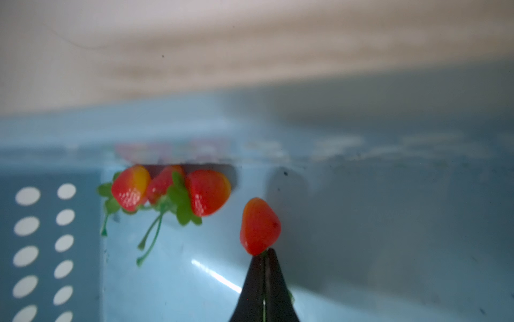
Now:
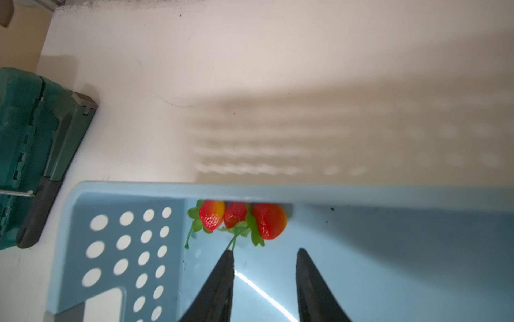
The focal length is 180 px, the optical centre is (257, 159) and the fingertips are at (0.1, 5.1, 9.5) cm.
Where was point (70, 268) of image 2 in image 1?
out of view
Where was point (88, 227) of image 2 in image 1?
out of view
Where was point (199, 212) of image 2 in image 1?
[112, 187]
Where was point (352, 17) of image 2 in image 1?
out of view
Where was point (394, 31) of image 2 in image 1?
out of view
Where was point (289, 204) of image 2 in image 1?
[232, 170]
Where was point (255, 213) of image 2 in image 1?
[186, 184]
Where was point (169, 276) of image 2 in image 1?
[83, 273]
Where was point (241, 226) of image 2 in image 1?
[168, 202]
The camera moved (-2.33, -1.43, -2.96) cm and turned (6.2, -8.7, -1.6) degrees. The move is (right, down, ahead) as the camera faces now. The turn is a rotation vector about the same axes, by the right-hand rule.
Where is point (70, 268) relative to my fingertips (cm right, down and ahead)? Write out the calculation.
Match in image 1: out of view, so can't triangulate
Depth ~ 10.1 cm
Right of the camera ~ -10.5 cm
Down from the camera ~ 5.7 cm
From the fingertips = (right, down, depth) - fingertips = (-10.5, 5.7, 10.1) - (0.1, 5.1, 9.5) = (-10.6, 0.6, 0.6) cm
Between the fingers? no
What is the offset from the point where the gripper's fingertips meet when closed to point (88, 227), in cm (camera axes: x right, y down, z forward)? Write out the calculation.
Match in image 1: out of view, so can't triangulate
Depth ~ 10.8 cm
Right of the camera ~ -10.1 cm
Down from the camera ~ 3.8 cm
From the fingertips = (right, down, depth) - fingertips = (-10.1, 3.8, 10.8) - (0.1, 5.1, 9.5) = (-10.2, -1.3, 1.3) cm
Between the fingers? no
